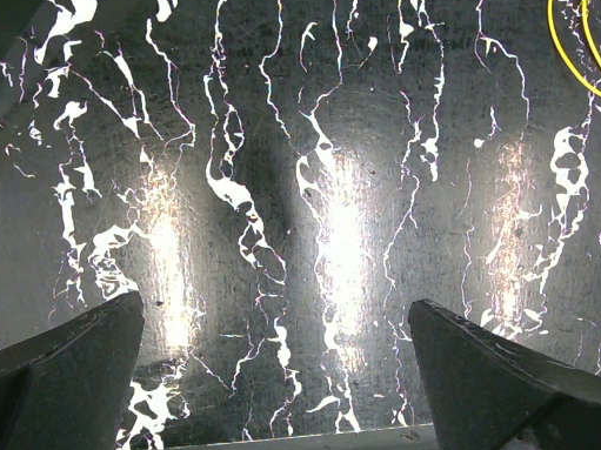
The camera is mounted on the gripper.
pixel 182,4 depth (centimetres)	26.4
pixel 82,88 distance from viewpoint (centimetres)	26.5
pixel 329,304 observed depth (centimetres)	30.2
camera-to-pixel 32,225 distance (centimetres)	27.4
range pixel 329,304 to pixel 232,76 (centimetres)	15.5
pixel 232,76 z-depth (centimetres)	27.3
